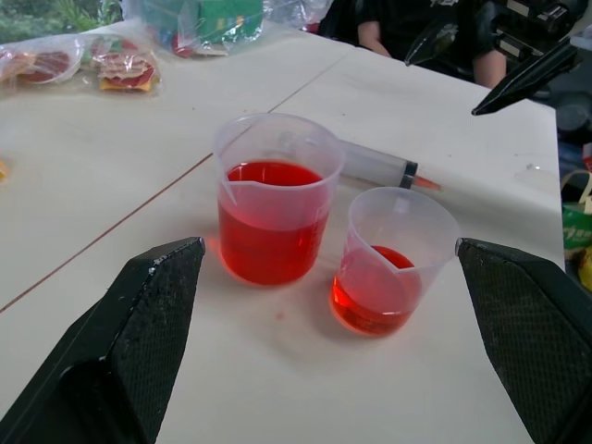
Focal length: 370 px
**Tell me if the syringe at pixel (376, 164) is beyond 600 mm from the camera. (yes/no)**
no

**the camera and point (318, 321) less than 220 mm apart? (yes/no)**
no

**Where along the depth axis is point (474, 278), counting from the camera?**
about 91 mm

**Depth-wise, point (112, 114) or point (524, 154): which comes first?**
point (112, 114)

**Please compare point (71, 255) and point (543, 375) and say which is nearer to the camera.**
point (543, 375)

